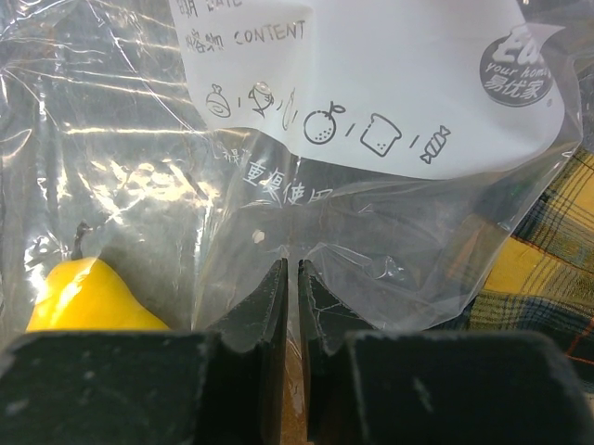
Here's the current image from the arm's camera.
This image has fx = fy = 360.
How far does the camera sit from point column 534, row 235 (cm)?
18.5 centimeters

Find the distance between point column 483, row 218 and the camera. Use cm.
18.7 centimeters

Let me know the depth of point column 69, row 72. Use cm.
16.6 centimeters

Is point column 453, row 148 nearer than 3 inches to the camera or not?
nope

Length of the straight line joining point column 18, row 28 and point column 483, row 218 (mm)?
239 millimeters

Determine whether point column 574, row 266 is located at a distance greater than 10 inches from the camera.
nope

